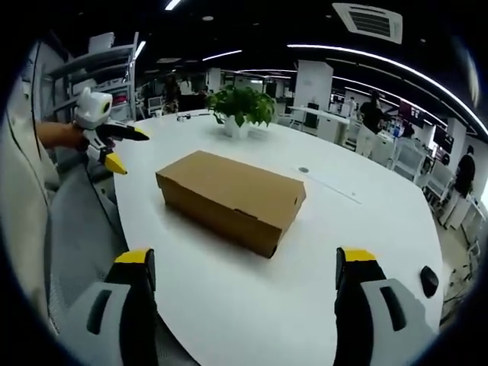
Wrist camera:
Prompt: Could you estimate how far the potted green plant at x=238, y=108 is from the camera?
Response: Around 72.5 cm.

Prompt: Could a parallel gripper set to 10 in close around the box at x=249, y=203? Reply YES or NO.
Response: YES

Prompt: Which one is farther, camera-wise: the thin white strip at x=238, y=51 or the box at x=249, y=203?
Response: The thin white strip lies farther out.

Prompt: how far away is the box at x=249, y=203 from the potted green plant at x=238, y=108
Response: Straight line: 60.1 cm.

